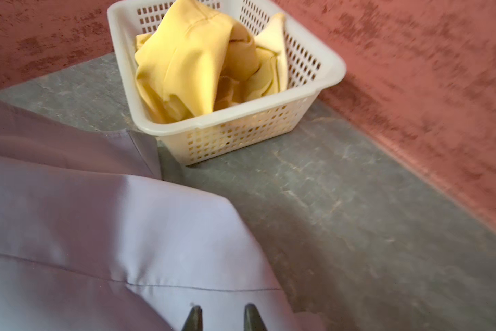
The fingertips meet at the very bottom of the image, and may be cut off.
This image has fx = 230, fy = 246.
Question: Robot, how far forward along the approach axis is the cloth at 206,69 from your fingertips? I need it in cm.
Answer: 20.8

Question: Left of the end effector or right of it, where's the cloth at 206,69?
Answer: left

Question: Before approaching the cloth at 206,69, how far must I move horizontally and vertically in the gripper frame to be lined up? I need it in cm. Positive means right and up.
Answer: -1.6, 8.5

